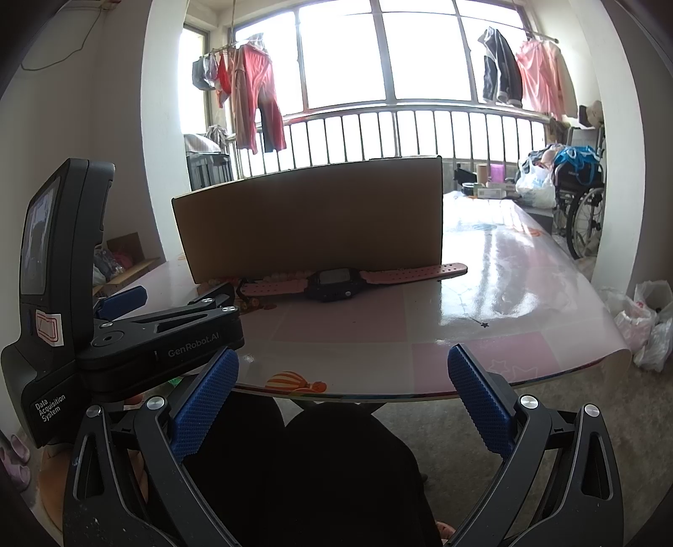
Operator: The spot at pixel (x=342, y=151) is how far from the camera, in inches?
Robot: 76.1 in
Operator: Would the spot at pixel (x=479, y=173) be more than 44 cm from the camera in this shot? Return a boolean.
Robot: true
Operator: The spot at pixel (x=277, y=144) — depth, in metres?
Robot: 1.790 m
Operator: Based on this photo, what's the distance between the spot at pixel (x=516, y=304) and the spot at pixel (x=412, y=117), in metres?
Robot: 2.045 m
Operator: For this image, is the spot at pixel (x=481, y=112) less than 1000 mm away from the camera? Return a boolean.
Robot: false
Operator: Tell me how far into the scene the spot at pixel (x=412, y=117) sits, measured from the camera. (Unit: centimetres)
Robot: 170.3 cm
